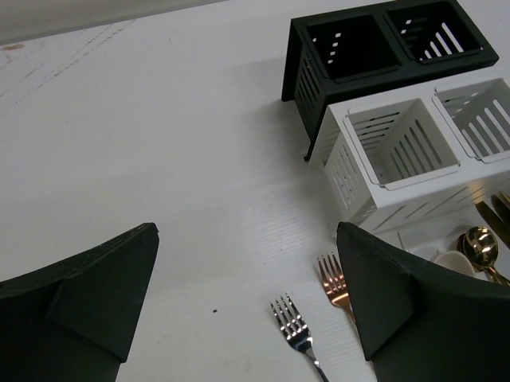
Fingertips to the silver fork at pixel <295, 329>: how far? Reply in plain English.
The straight-line distance between the gripper tips and the silver fork at pixel <295, 329> is 22.3 cm.
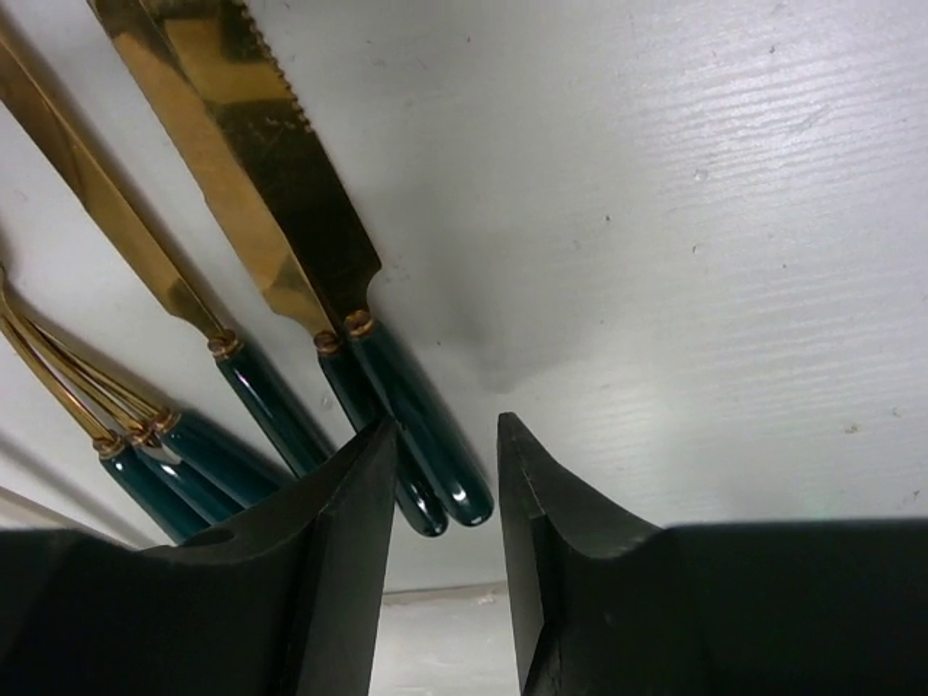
Fingertips to the knife at pixel <197, 57>: how far? Reply in plain English.
The straight-line distance between the gripper tips and the knife at pixel <197, 57> is 9.7 cm.
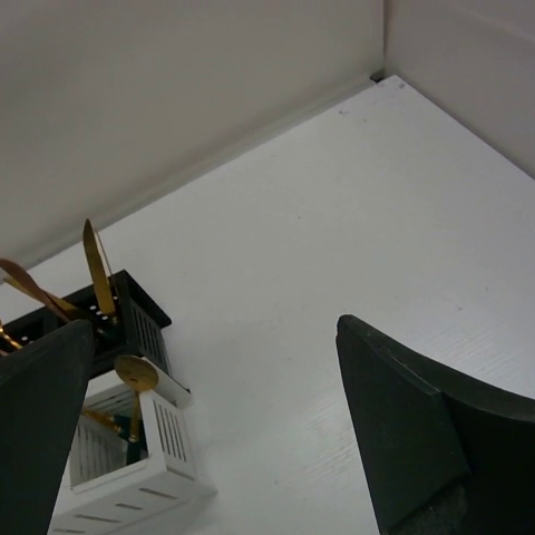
Fingertips to the gold spoon at pixel <139, 376>: how far? Reply in plain English.
The straight-line distance between the gripper tips and the gold spoon at pixel <139, 376> is 24.3 cm.
